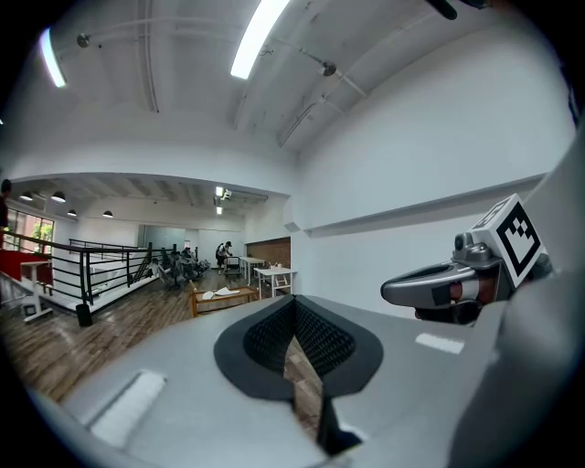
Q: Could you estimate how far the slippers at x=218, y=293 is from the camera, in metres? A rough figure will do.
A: about 1.24 m
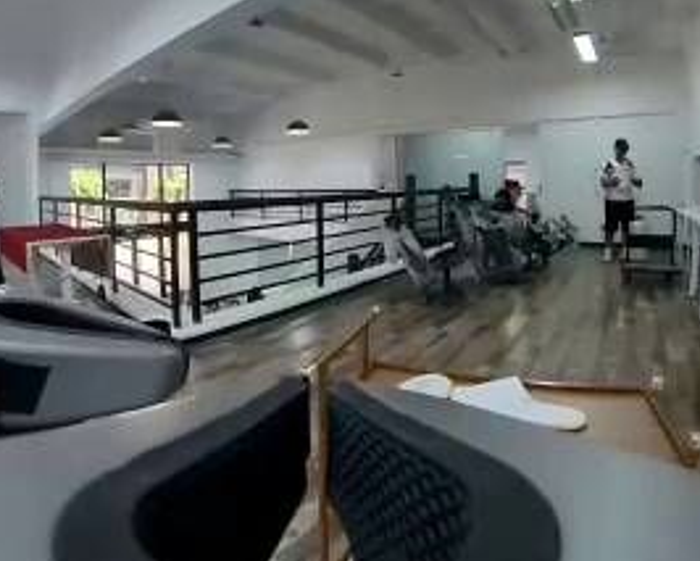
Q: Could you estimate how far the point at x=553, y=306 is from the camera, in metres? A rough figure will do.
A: about 3.46 m
